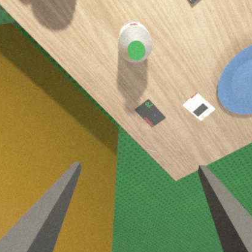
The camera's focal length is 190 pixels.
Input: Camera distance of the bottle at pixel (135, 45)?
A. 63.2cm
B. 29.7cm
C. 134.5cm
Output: B
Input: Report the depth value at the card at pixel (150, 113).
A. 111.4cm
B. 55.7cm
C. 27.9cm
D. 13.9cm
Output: B
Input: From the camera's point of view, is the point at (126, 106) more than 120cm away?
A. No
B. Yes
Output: A
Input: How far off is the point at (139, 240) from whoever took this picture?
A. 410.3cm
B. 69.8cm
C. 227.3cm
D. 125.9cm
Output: C
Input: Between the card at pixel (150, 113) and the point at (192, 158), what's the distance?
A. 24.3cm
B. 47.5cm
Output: A
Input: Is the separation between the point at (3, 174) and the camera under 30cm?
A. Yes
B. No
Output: B
